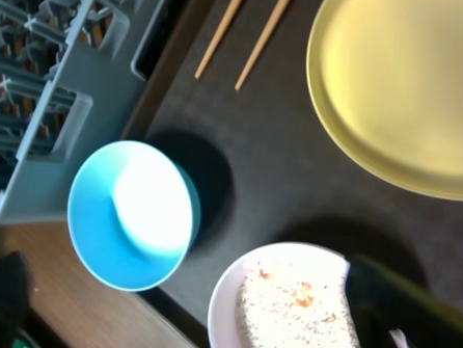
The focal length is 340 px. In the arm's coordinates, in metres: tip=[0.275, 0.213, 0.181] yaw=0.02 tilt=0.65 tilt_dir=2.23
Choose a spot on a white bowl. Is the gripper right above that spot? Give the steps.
White bowl: at (317, 261)
Where the gripper would land: (281, 221)
Error right in the image ~ 0.027 m
Error up in the image ~ -0.024 m
Image right, in the arm's axes = (cos(yaw), sin(yaw)) = (cos(0.02), sin(0.02)) = (1.000, 0.020)
Image up, in the arm's axes = (-sin(yaw), cos(yaw)) = (-0.020, 1.000)
Move = error right * image right + error up * image up = 0.027 * (1.000, 0.020) + (-0.024) * (-0.020, 1.000) = (0.027, -0.023) m
Goal = tip + move = (0.275, 0.213) + (0.027, -0.023) = (0.302, 0.190) m
Length of the move = sqrt(0.027**2 + (-0.023)**2) = 0.035 m
Lined up (within 0.02 m)? 0.035 >= 0.02, so no
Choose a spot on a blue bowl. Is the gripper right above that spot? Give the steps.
Blue bowl: at (135, 206)
Where the gripper would land: (281, 221)
Error right in the image ~ -0.133 m
Error up in the image ~ 0.009 m
Image right, in the arm's axes = (cos(yaw), sin(yaw)) = (cos(0.02), sin(0.02)) = (1.000, 0.020)
Image up, in the arm's axes = (-sin(yaw), cos(yaw)) = (-0.020, 1.000)
Move = error right * image right + error up * image up = -0.133 * (1.000, 0.020) + 0.009 * (-0.020, 1.000) = (-0.133, 0.006) m
Goal = tip + move = (0.275, 0.213) + (-0.133, 0.006) = (0.142, 0.219) m
Length of the move = sqrt((-0.133)**2 + 0.006**2) = 0.133 m
Lined up (within 0.02 m)? 0.133 >= 0.02, so no
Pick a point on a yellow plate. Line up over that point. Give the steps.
Yellow plate: at (411, 53)
Where the gripper would land: (281, 221)
Error right in the image ~ 0.091 m
Error up in the image ~ 0.119 m
Image right, in the arm's axes = (cos(yaw), sin(yaw)) = (cos(0.02), sin(0.02)) = (1.000, 0.020)
Image up, in the arm's axes = (-sin(yaw), cos(yaw)) = (-0.020, 1.000)
Move = error right * image right + error up * image up = 0.091 * (1.000, 0.020) + 0.119 * (-0.020, 1.000) = (0.089, 0.121) m
Goal = tip + move = (0.275, 0.213) + (0.089, 0.121) = (0.364, 0.334) m
Length of the move = sqrt(0.089**2 + 0.121**2) = 0.150 m
Lined up to begin with (within 0.02 m)? 0.150 >= 0.02, so no
